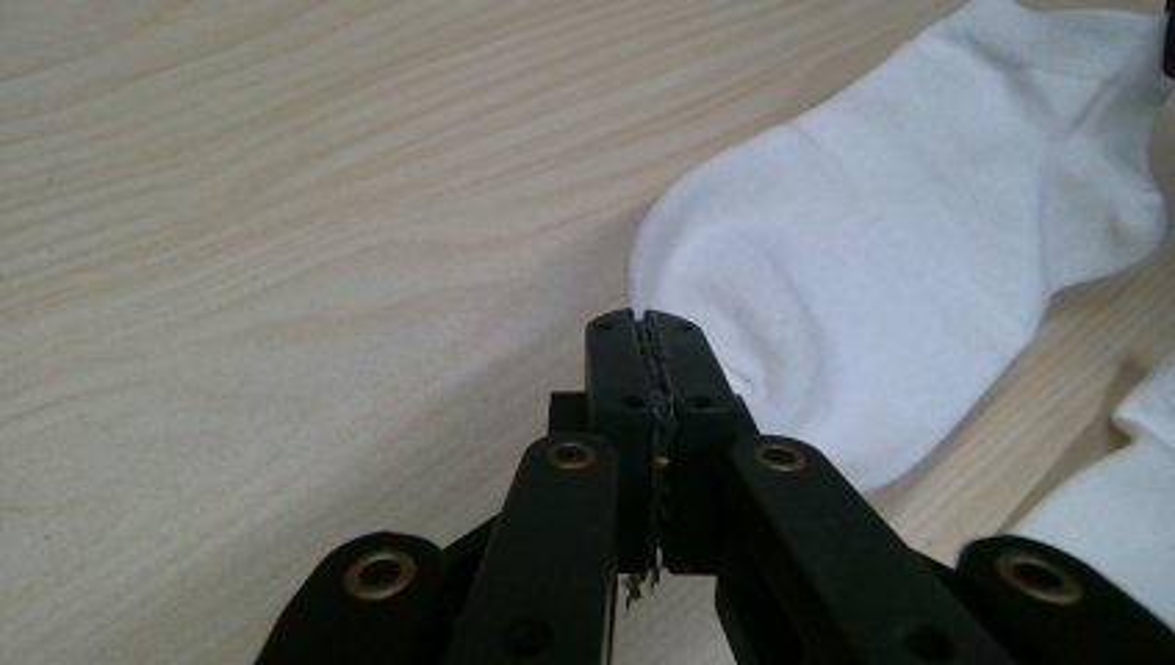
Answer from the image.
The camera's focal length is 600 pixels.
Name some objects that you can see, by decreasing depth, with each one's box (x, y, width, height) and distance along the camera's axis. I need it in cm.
white sock: [1014, 355, 161, 274], 14.9 cm
white sock: [629, 0, 543, 490], 14.3 cm

